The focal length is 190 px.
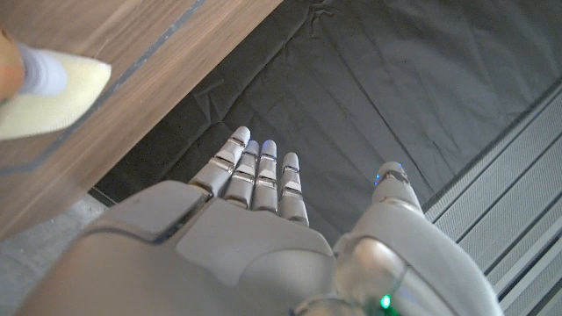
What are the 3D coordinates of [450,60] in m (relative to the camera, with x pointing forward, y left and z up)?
(0.656, -0.559, 0.326)

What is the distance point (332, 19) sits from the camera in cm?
57.1

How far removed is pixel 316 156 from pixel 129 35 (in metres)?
0.524

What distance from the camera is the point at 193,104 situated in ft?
1.823

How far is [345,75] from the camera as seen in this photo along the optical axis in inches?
24.06

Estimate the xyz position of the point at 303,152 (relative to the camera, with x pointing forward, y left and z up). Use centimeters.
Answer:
(64.1, -6.1, 3.8)

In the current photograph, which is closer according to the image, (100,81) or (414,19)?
(100,81)

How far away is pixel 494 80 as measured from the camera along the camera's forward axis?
2.288 ft

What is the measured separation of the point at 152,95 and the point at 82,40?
7.95 inches

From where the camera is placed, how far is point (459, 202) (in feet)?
2.696

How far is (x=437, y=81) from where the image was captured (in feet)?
2.179

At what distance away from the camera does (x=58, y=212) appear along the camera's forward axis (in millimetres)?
482

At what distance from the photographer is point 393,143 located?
68.8 cm

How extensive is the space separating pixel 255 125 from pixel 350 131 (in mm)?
314

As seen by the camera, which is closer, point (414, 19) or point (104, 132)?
point (104, 132)

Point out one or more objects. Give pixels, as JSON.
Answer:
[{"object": "bottle", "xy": [53, 96]}]

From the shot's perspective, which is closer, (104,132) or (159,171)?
(104,132)

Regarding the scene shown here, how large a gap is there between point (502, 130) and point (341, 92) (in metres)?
0.679
